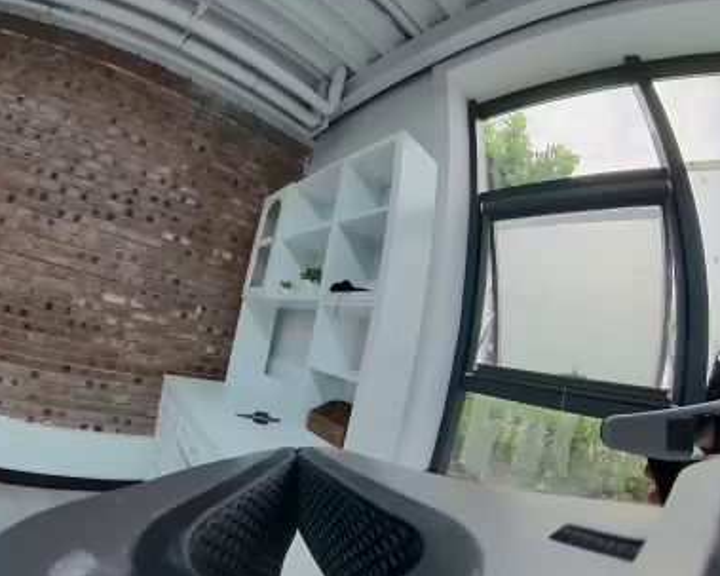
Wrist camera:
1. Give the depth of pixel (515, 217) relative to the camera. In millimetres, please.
about 1383 mm
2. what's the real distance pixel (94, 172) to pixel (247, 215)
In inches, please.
about 36.8 in
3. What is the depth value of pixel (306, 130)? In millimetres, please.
about 1858 mm
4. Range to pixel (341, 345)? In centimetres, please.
about 114.5 cm
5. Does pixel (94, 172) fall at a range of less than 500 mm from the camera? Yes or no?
no
